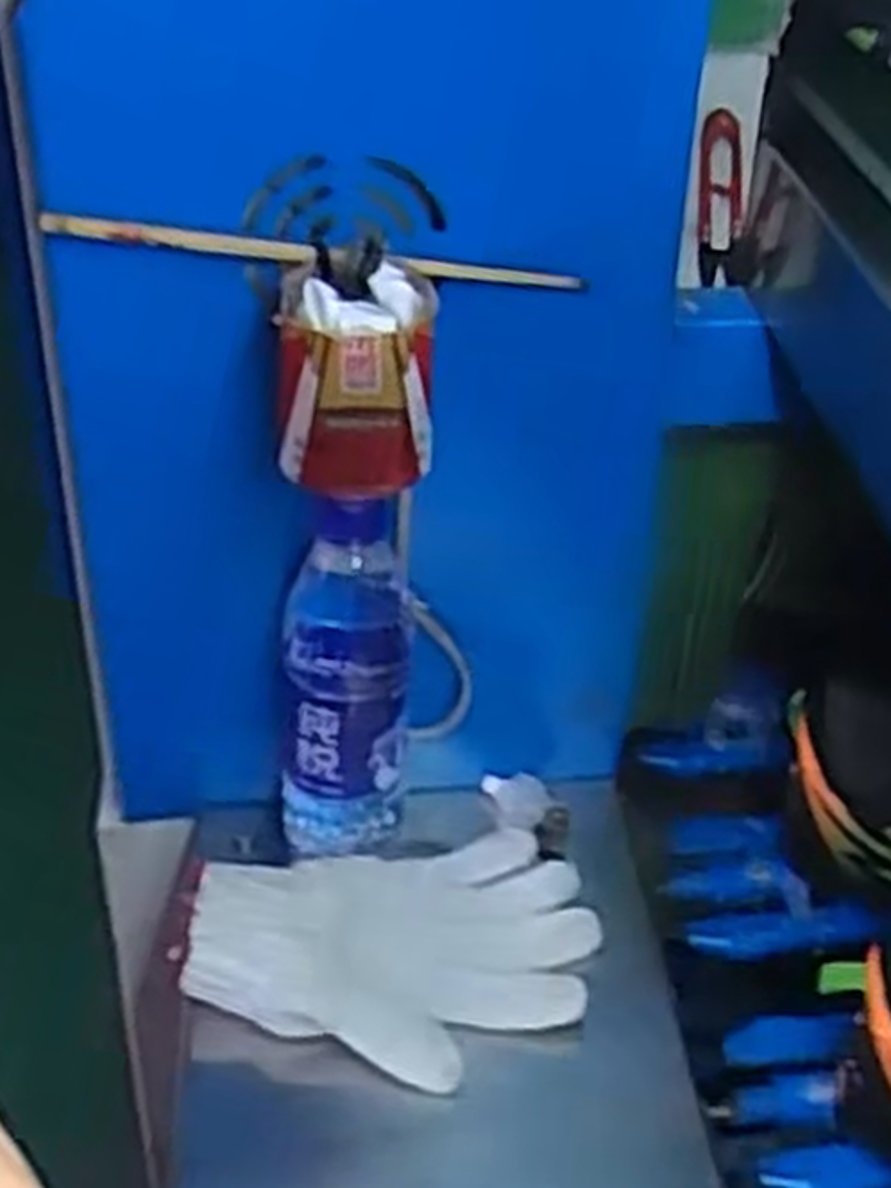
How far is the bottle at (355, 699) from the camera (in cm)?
72.1
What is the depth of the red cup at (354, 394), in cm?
61.8
